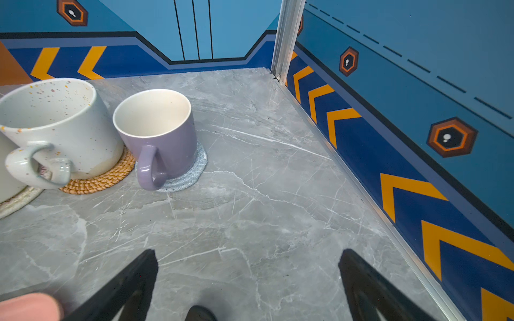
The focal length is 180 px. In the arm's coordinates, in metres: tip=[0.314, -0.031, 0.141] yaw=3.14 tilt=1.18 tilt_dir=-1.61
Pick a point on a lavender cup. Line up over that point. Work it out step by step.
Lavender cup: pixel (164, 139)
Where the gripper would land: (239, 290)
Gap right in the picture ≈ -0.090 m
Gap up in the picture ≈ 0.119 m
Picture right, in the arm's axes = (cos(yaw), sin(yaw)) = (cos(3.14), sin(3.14)) = (-1.000, 0.002)
Picture up, in the arm's axes = (-sin(yaw), cos(yaw)) = (-0.002, -1.000)
Move = gap right · picture right + gap up · picture up = -0.090 · (-1.000, 0.002) + 0.119 · (-0.002, -1.000) = (0.090, -0.119) m
New position = tip + move = (0.314, -0.031) + (0.090, -0.119) = (0.404, -0.150) m
Distance to move = √(0.090² + (-0.119)²) = 0.149 m
Lined up before the move (within 0.02 m)? 0.149 ≥ 0.02, so no
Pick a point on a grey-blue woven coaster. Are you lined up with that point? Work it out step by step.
Grey-blue woven coaster: pixel (189, 178)
Where the gripper would land: (239, 290)
Gap right in the picture ≈ -0.078 m
Gap up in the picture ≈ 0.126 m
Picture right, in the arm's axes = (cos(yaw), sin(yaw)) = (cos(3.14), sin(3.14)) = (-1.000, 0.002)
Picture up, in the arm's axes = (-sin(yaw), cos(yaw)) = (-0.002, -1.000)
Move = gap right · picture right + gap up · picture up = -0.078 · (-1.000, 0.002) + 0.126 · (-0.002, -1.000) = (0.078, -0.126) m
New position = tip + move = (0.314, -0.031) + (0.078, -0.126) = (0.392, -0.157) m
Distance to move = √(0.078² + (-0.126)²) = 0.148 m
Lined up (within 0.02 m)? 0.148 ≥ 0.02, so no
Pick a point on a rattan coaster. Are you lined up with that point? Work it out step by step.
Rattan coaster: pixel (106, 180)
Where the gripper would land: (239, 290)
Gap right in the picture ≈ -0.188 m
Gap up in the picture ≈ 0.116 m
Picture right, in the arm's axes = (cos(yaw), sin(yaw)) = (cos(3.14), sin(3.14)) = (-1.000, 0.002)
Picture up, in the arm's axes = (-sin(yaw), cos(yaw)) = (-0.002, -1.000)
Move = gap right · picture right + gap up · picture up = -0.188 · (-1.000, 0.002) + 0.116 · (-0.002, -1.000) = (0.188, -0.116) m
New position = tip + move = (0.314, -0.031) + (0.188, -0.116) = (0.502, -0.147) m
Distance to move = √(0.188² + (-0.116)²) = 0.221 m
Lined up (within 0.02 m)? 0.221 ≥ 0.02, so no
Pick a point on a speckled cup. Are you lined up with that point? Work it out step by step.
Speckled cup: pixel (55, 125)
Where the gripper would land: (239, 290)
Gap right in the picture ≈ -0.189 m
Gap up in the picture ≈ 0.115 m
Picture right, in the arm's axes = (cos(yaw), sin(yaw)) = (cos(3.14), sin(3.14)) = (-1.000, 0.002)
Picture up, in the arm's axes = (-sin(yaw), cos(yaw)) = (-0.002, -1.000)
Move = gap right · picture right + gap up · picture up = -0.189 · (-1.000, 0.002) + 0.115 · (-0.002, -1.000) = (0.189, -0.115) m
New position = tip + move = (0.314, -0.031) + (0.189, -0.115) = (0.503, -0.146) m
Distance to move = √(0.189² + (-0.115)²) = 0.221 m
Lined up (within 0.02 m)? 0.221 ≥ 0.02, so no
